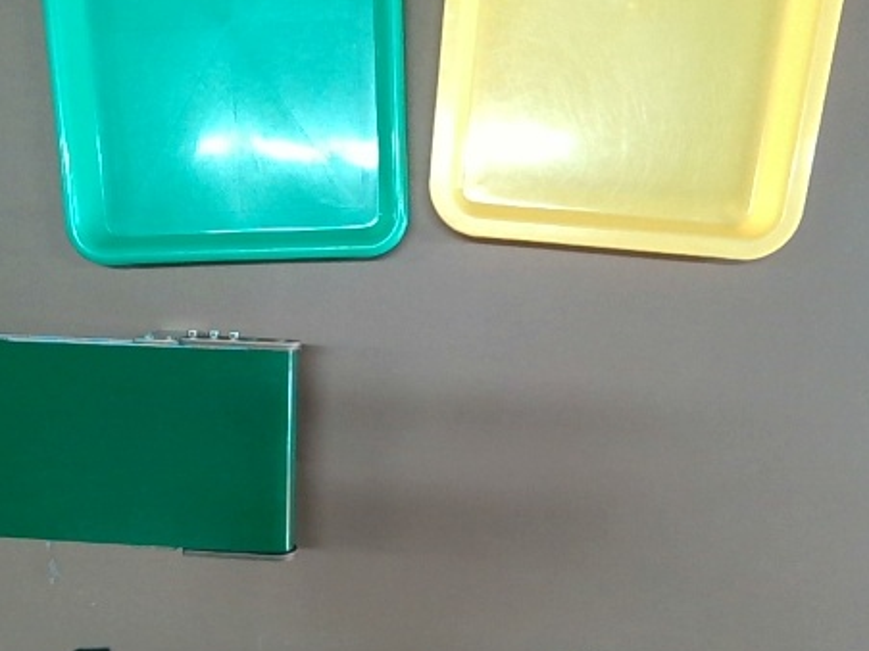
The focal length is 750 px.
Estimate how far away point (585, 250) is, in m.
0.560
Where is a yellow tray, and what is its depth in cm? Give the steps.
Location: (635, 83)
Edges: (442, 69), (821, 101)
Size in pixels = √((821 − 442)² + (101 − 69)²) = 380 px
Real size ≈ 26.3 cm
Distance = focal length × real size / size in pixels = 750 × 26.3 / 380 = 51.9 cm
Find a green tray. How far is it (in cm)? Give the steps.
Location: (227, 83)
Edges: (54, 102), (402, 94)
Size in pixels = √((402 − 54)² + (102 − 94)²) = 348 px
Real size ≈ 25.0 cm
Distance = focal length × real size / size in pixels = 750 × 25.0 / 348 = 53.9 cm
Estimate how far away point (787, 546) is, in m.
0.601
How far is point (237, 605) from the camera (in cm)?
63.1
